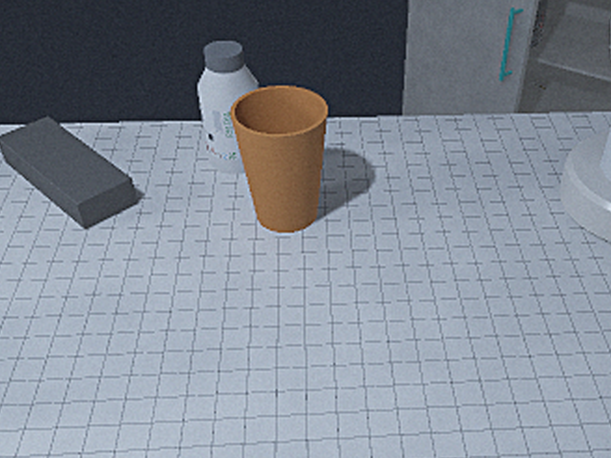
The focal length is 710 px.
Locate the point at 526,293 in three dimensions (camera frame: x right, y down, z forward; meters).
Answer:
(0.160, 0.047, 0.499)

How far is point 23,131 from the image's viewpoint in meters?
0.636

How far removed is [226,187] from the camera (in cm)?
61.1

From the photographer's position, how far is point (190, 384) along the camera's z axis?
0.450 m

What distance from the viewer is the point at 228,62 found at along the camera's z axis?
22.40 inches

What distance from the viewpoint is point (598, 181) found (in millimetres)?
541

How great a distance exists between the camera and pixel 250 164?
523 millimetres

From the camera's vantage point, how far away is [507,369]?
0.446 metres

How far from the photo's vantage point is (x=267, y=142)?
1.632 feet

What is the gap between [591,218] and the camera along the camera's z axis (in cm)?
53.6
